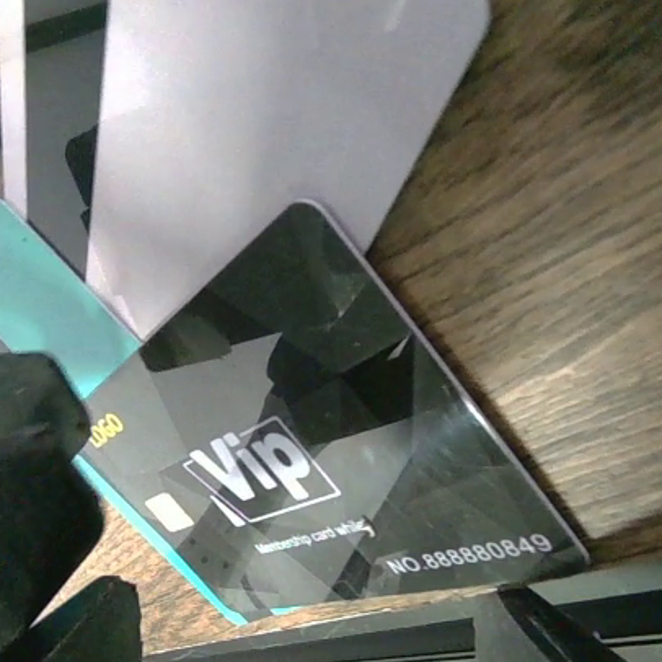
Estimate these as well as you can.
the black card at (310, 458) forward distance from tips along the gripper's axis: 7 millimeters
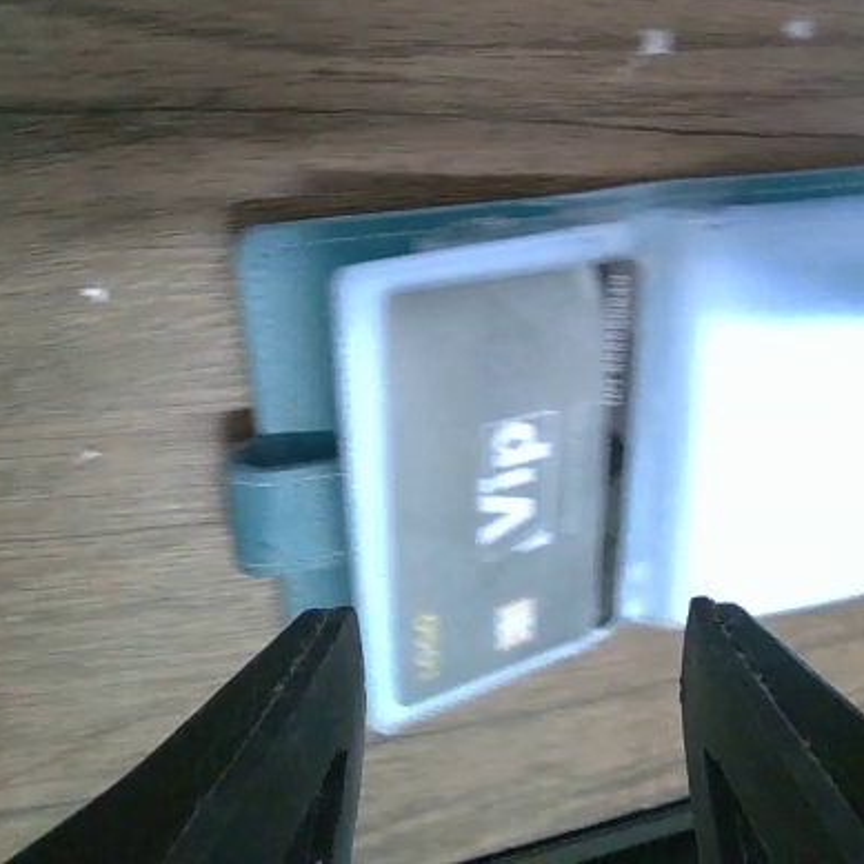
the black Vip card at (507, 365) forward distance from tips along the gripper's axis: 70 millimeters
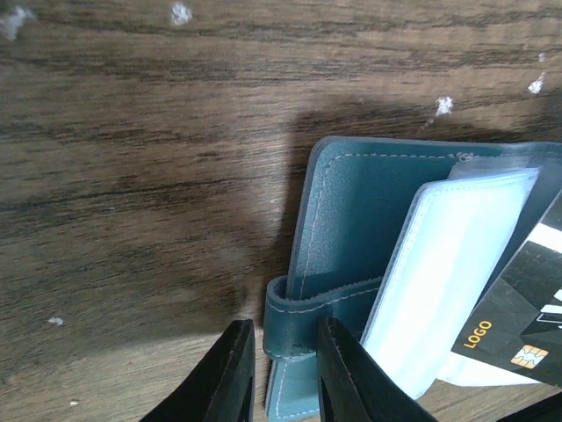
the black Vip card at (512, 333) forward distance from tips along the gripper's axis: 17 millimeters
